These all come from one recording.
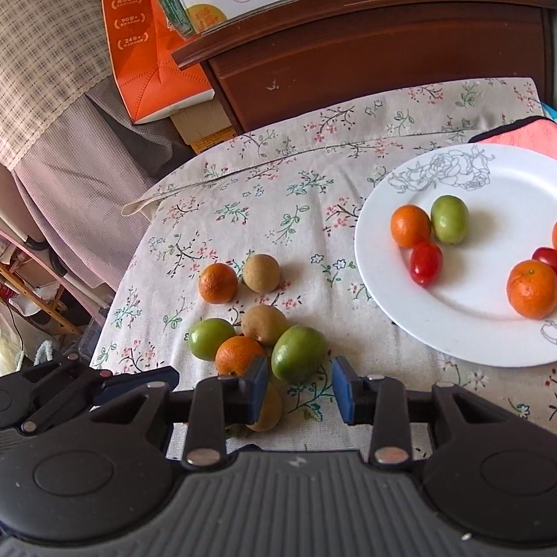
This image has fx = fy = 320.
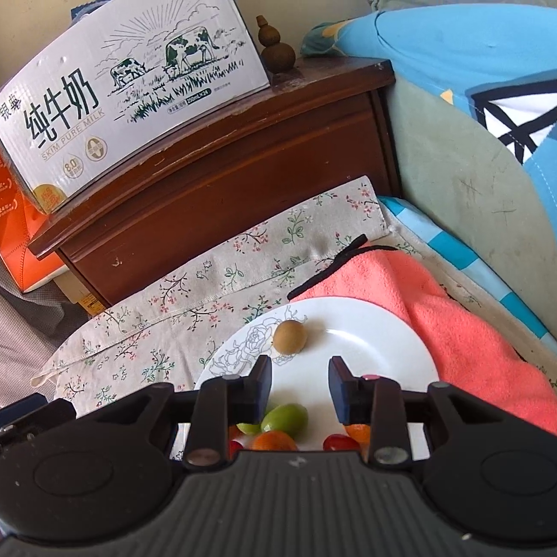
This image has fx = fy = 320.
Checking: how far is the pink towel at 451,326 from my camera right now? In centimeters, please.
~21.5cm
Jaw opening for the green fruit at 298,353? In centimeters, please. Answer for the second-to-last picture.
~2.7cm
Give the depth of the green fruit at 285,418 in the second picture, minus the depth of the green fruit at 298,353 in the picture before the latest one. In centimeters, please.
3.6cm
